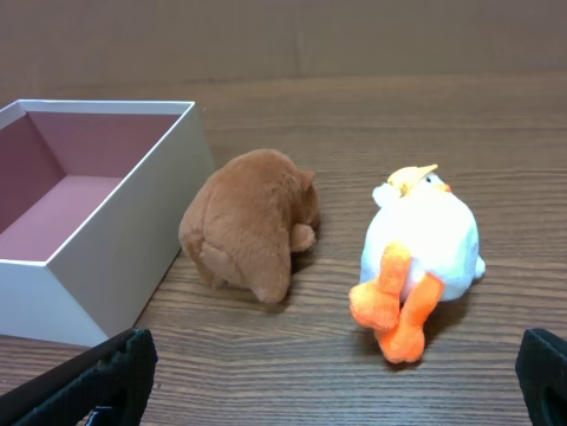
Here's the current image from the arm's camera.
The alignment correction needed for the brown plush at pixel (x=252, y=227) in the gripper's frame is 5 centimeters left and 4 centimeters down.
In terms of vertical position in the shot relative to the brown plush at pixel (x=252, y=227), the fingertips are further down.
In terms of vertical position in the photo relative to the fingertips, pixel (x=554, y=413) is further down.
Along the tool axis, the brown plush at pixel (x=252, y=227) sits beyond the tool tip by 15 centimeters.
